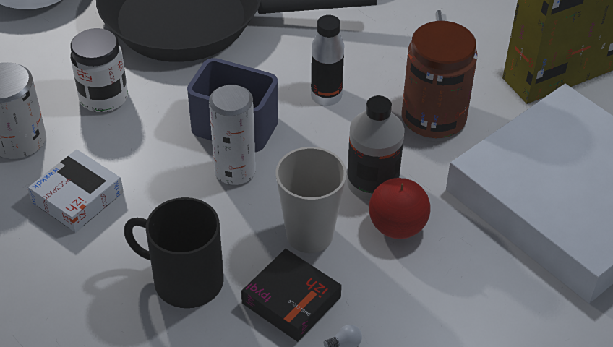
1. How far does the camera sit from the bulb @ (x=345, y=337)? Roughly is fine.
1.2 m
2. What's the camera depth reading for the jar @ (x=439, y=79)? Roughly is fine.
1.4 m
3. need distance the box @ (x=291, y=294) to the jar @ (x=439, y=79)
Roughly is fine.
0.3 m
